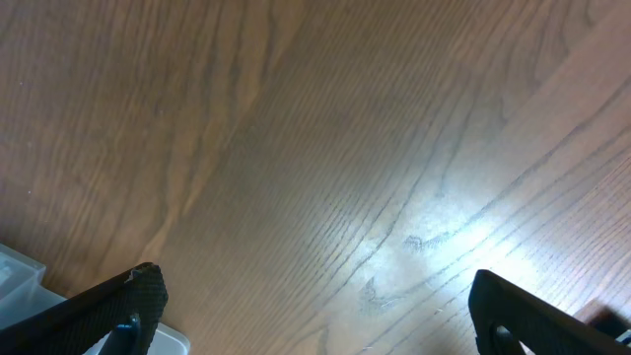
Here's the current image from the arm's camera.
1. How far away does point (491, 19) sit from the point where this was shot?
A. 234 millimeters B. 99 millimeters C. 65 millimeters D. 152 millimeters
A
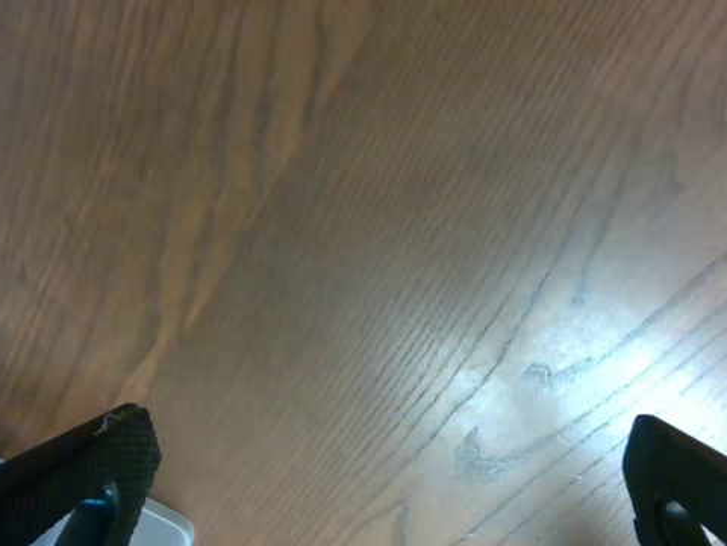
2. How far away does point (47, 61) sit from the point where this was shot?
A. 260 millimeters B. 548 millimeters
A
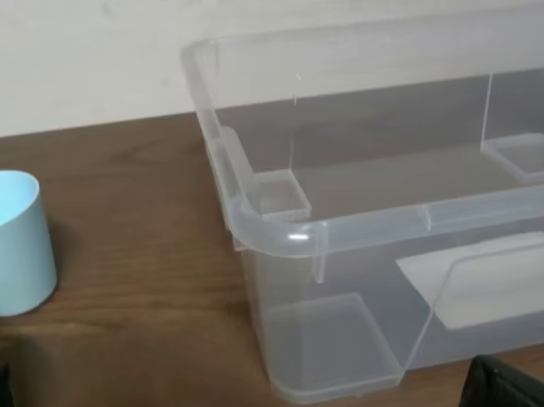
3. How far away does point (187, 168) sit from the point where this was shot?
A. 487 millimeters B. 310 millimeters
A
